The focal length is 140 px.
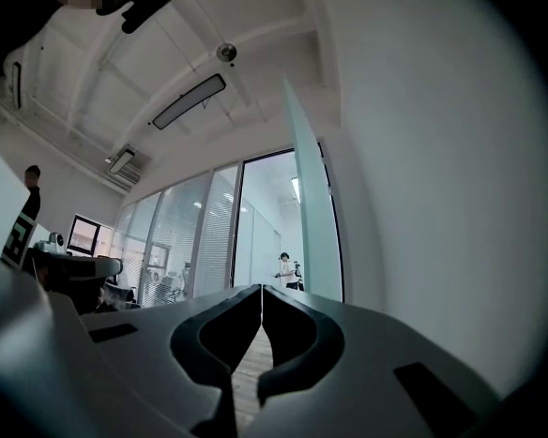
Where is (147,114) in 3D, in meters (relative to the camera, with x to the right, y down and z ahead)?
(-2.247, -1.872, 1.621)

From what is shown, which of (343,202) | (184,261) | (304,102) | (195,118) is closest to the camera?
(343,202)

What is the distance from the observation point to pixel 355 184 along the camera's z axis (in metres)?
1.04

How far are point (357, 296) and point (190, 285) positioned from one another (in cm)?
144.0

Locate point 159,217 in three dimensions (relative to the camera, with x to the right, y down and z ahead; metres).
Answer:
(-1.731, -0.018, 1.786)

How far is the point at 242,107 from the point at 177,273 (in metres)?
2.76

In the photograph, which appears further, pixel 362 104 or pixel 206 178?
pixel 206 178

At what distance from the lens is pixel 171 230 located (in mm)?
1587

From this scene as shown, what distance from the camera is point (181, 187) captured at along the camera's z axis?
1.83m

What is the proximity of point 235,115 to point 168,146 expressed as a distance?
190.6 centimetres

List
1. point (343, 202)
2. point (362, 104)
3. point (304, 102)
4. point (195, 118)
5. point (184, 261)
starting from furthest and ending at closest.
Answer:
1. point (195, 118)
2. point (304, 102)
3. point (184, 261)
4. point (343, 202)
5. point (362, 104)

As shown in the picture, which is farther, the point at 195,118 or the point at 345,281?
the point at 195,118

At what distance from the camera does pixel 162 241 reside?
158.1 cm

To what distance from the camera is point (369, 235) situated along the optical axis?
0.89 m

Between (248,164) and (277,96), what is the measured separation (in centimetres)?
150.0

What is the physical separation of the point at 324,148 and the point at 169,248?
6.867ft

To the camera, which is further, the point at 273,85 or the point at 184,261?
the point at 273,85

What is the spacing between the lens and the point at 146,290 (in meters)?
1.41

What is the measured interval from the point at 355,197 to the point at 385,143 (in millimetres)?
491

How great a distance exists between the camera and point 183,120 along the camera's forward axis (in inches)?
83.51

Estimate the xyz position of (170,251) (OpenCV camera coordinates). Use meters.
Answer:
(-1.261, 0.413, 1.467)

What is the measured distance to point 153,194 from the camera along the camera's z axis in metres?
2.13

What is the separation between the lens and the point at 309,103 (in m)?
1.59
